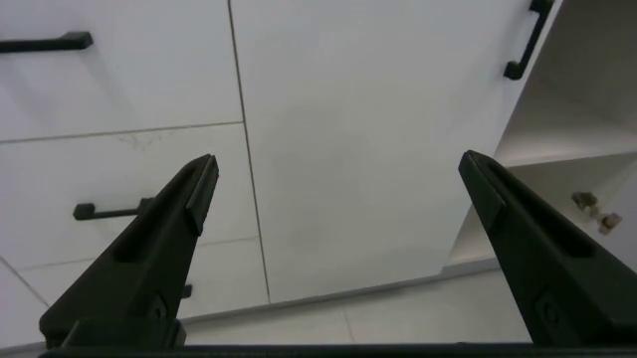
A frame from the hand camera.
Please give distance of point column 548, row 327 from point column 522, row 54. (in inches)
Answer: approx. 17.9 in
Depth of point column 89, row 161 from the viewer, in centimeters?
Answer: approx. 41.4 cm
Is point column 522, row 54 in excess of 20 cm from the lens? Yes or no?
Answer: yes
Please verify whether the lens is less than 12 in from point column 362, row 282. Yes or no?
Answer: no
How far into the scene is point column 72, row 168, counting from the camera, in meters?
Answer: approx. 0.416 m
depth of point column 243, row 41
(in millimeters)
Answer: approx. 355 mm
